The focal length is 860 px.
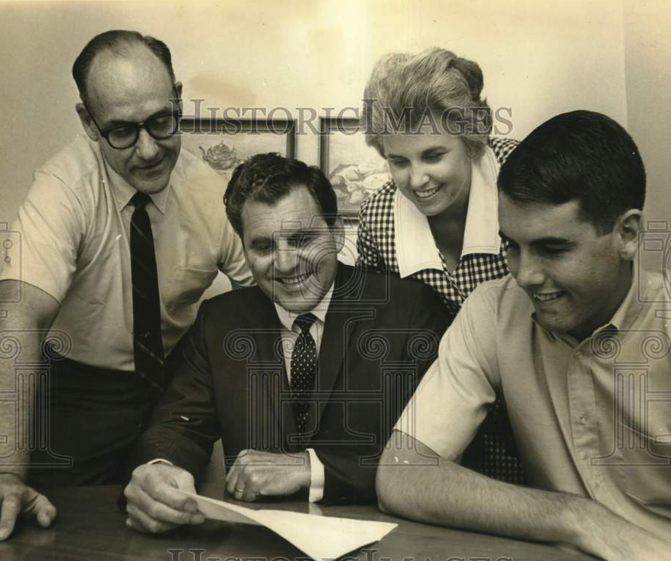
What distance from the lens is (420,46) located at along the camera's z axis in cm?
221

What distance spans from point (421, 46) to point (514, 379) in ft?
2.90

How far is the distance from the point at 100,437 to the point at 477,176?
1.20 meters

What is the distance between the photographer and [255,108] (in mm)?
2230

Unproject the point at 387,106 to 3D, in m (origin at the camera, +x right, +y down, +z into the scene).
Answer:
(0.13, -0.45, 2.20)

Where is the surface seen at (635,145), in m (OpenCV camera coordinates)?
(0.76, -0.34, 2.19)

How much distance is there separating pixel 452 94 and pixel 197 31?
2.25 ft

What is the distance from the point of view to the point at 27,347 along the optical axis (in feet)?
7.38

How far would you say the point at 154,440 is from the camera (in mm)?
2212

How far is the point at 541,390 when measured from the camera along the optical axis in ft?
7.09

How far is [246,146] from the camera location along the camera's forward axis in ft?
7.31

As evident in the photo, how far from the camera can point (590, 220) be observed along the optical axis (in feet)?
6.88

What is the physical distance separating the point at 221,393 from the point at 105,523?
43 cm

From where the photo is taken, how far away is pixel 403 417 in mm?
2173

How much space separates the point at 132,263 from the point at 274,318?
0.40 metres

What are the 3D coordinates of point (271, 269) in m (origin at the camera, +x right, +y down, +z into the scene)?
(-0.17, -0.03, 2.21)

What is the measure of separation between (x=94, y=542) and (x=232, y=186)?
3.15 ft

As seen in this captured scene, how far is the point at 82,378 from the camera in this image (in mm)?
2258
